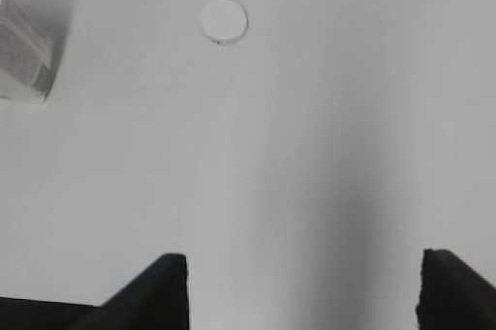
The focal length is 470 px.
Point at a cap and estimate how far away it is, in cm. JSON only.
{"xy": [224, 19], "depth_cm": 40.6}
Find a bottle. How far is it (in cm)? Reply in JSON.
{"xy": [21, 55], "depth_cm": 33.6}
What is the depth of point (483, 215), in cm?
39.4
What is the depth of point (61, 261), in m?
0.364
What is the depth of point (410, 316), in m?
0.376
